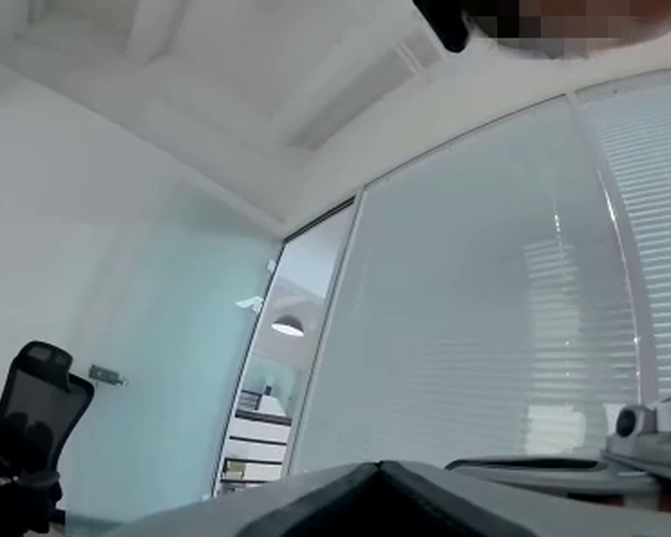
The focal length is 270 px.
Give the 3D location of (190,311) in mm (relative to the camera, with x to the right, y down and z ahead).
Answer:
(-967, 254, 1743)

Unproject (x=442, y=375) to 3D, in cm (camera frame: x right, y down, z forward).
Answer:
(29.4, 29.0, 67.4)

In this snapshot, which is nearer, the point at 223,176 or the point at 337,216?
the point at 337,216

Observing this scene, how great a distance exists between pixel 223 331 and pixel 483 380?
1.723 meters

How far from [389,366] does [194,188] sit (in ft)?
6.238

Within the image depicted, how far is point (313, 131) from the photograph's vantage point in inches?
107.05

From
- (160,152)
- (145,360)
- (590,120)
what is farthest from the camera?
(160,152)

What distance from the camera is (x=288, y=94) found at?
252.5 centimetres

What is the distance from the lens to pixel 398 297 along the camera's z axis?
97.1cm

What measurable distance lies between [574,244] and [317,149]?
2717 millimetres

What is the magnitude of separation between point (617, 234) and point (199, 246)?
2.169 m

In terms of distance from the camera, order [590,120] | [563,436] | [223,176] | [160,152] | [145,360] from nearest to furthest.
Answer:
[563,436], [590,120], [145,360], [160,152], [223,176]

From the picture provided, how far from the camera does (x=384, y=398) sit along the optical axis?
0.778 meters

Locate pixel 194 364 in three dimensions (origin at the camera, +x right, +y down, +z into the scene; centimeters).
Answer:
(-94.6, 58.6, 165.7)

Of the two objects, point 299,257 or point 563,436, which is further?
point 299,257

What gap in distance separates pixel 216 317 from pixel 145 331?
0.468 meters

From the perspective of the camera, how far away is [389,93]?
2307mm

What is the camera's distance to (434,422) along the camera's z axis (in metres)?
0.612

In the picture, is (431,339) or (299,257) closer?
(431,339)

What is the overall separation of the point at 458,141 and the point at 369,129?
45.44 inches

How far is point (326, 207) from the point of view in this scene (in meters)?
1.929

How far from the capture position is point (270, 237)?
7.489ft

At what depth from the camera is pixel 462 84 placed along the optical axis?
59.36 inches
